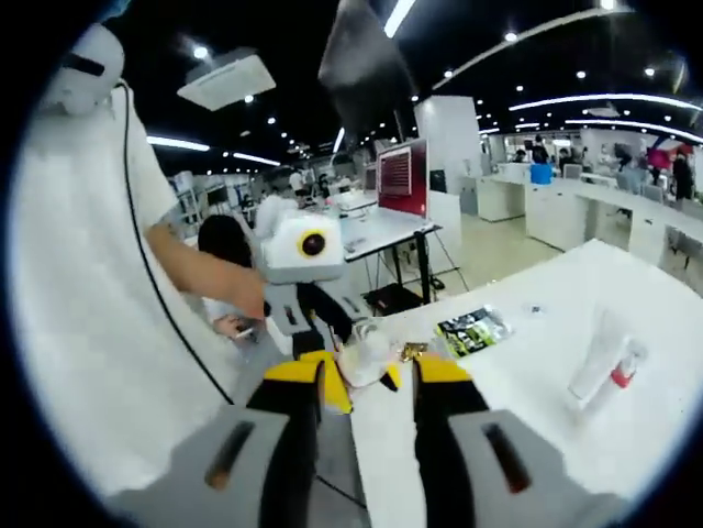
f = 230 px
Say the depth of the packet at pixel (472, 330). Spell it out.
Forty-five centimetres.

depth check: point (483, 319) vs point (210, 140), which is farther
Point (210, 140).

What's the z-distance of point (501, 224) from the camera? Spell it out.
Three hundred thirty-eight centimetres.

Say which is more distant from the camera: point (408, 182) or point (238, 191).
Point (238, 191).

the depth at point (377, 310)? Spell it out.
One hundred seventy-five centimetres.

